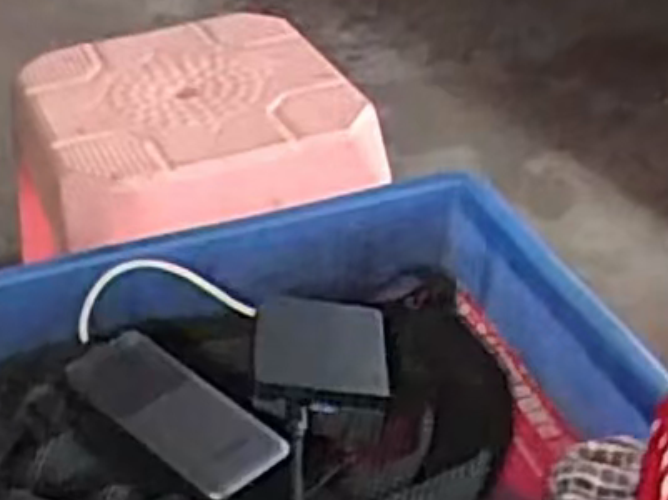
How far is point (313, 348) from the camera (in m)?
0.608
